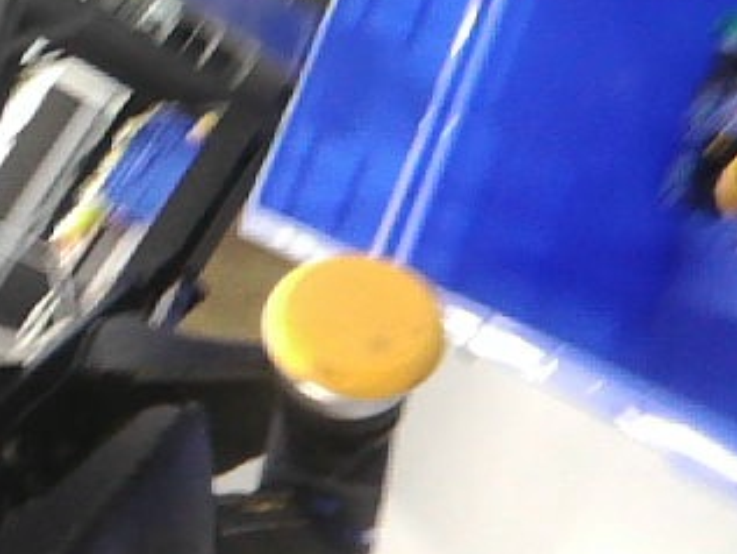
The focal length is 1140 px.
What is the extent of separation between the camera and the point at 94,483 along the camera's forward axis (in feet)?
0.336

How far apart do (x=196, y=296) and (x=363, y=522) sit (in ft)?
0.387

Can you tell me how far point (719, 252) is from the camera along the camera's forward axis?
0.626 m

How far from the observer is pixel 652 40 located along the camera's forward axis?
2.122ft

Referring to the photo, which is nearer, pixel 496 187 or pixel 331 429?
pixel 331 429

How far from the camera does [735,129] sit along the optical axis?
600 mm

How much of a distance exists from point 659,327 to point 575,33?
0.178m

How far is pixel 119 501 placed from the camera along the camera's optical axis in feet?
0.320

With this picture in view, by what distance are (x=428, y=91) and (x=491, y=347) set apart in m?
0.652

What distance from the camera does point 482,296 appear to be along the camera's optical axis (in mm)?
637

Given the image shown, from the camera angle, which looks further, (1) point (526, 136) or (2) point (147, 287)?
(1) point (526, 136)

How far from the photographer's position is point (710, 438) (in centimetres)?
32.7

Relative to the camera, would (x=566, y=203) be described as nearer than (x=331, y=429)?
No

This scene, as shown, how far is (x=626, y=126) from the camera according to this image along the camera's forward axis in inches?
25.52

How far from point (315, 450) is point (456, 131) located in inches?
14.97

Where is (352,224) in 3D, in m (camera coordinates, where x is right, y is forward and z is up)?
(-0.015, 1.099, 0.050)

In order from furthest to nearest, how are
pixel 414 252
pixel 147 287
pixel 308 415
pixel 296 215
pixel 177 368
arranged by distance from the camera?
pixel 296 215 → pixel 414 252 → pixel 147 287 → pixel 177 368 → pixel 308 415

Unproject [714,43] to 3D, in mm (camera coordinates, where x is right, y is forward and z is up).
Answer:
(206, 659, 139)

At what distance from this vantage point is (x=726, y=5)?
65.8cm

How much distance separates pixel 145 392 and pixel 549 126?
384mm

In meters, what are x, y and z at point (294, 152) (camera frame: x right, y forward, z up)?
(-0.070, 1.083, 0.117)

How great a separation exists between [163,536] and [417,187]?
569 mm

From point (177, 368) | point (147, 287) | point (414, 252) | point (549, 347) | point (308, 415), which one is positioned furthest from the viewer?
point (414, 252)
